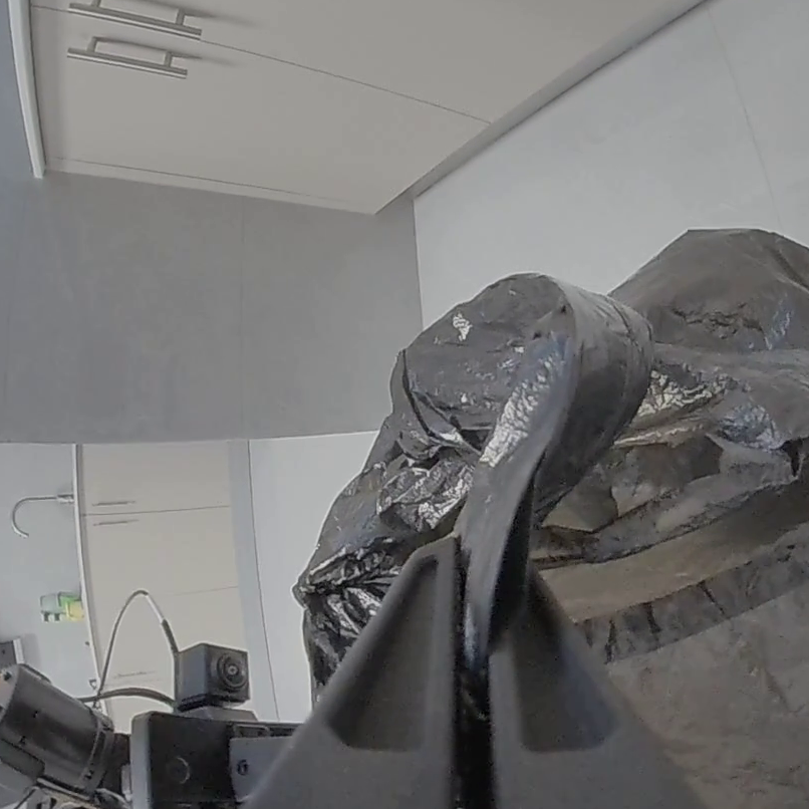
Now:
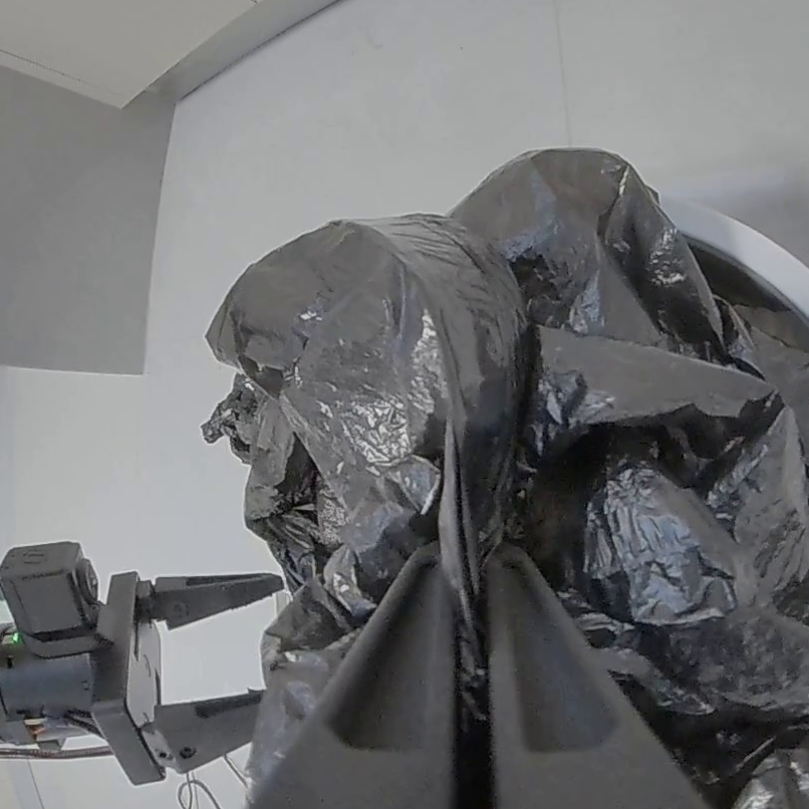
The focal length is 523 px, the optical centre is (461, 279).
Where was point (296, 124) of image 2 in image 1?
[534, 208]
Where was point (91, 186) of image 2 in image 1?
[364, 279]
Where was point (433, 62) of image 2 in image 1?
[645, 148]
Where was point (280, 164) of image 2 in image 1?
[526, 241]
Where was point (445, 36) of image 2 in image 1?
[650, 126]
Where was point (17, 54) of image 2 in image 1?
[287, 187]
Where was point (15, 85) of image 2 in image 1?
[287, 211]
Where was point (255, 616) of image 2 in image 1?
hidden
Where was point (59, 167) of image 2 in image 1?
[336, 269]
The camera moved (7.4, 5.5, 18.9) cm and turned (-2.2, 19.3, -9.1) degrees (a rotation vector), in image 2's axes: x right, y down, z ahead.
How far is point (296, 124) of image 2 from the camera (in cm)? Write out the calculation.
Same point in image 1: (534, 208)
Lens distortion: too large to triangulate
Depth by eye ≈ 68.9 cm
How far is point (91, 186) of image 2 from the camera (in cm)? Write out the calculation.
Same point in image 1: (364, 279)
Lens distortion: too large to triangulate
Depth by eye ≈ 73.0 cm
